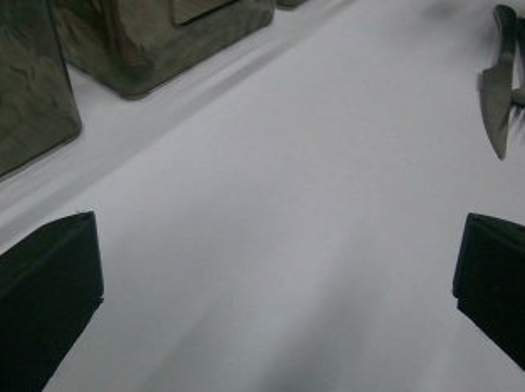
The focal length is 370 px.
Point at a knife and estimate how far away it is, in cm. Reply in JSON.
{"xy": [495, 87], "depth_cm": 26.0}
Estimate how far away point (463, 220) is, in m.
0.182
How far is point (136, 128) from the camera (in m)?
0.201
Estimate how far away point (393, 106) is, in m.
0.238
